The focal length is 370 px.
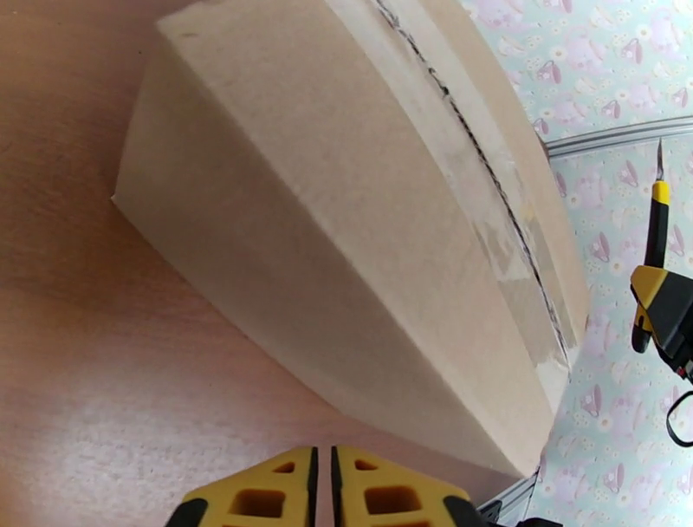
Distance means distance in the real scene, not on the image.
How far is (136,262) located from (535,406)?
0.226m

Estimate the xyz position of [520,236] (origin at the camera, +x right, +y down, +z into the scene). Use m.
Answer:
(0.075, -0.014, 0.128)

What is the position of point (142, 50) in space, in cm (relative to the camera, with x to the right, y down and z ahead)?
(-12.8, -15.3, 18.9)

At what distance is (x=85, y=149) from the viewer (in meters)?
0.171

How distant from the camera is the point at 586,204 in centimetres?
65.5

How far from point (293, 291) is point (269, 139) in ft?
0.186

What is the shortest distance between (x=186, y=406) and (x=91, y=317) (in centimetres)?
8.0

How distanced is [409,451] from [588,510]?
57.7 cm

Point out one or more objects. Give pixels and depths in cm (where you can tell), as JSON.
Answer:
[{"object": "knife", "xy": [657, 225]}, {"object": "express box", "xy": [346, 217], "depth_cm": 7.9}]

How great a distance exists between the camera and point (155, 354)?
0.194 m

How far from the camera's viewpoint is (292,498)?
63 millimetres

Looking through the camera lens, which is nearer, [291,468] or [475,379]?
[291,468]

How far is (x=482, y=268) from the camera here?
0.110 metres

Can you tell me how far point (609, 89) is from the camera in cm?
47.4

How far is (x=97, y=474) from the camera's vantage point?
0.523ft

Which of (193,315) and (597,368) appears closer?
(193,315)

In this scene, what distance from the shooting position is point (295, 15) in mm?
68

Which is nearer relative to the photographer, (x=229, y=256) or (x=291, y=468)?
(x=291, y=468)
